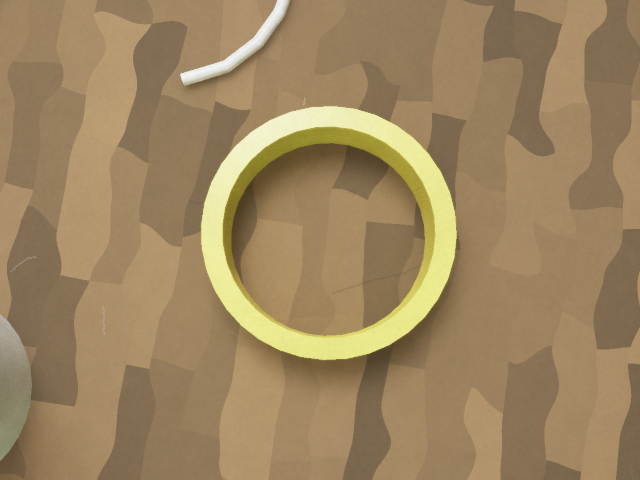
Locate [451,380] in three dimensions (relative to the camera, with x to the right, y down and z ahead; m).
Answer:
(0.050, 0.054, 0.256)

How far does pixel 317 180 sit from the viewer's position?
10.43 inches

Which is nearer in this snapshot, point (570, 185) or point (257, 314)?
point (257, 314)

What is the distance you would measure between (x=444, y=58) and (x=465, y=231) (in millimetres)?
71

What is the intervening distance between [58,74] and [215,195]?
90mm

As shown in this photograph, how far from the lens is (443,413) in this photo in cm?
25.5

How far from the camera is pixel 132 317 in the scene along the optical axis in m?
0.259

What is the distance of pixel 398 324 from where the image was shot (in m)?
0.235

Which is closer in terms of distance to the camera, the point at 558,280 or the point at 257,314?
the point at 257,314

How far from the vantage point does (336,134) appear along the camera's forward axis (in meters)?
0.253

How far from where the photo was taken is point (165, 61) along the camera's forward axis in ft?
0.887

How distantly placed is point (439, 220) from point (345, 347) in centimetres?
5.6

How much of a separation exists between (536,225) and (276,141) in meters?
0.107

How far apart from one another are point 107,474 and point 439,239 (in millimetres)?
152

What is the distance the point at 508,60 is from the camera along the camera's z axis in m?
0.270

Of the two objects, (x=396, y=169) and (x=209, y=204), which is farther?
(x=396, y=169)

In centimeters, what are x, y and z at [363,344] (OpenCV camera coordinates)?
(1.5, 3.7, 23.4)

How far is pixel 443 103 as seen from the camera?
0.268m

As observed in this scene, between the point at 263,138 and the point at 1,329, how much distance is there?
0.396ft

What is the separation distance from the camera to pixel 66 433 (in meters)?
0.254

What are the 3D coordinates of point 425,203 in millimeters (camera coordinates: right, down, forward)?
(39, -14, 250)
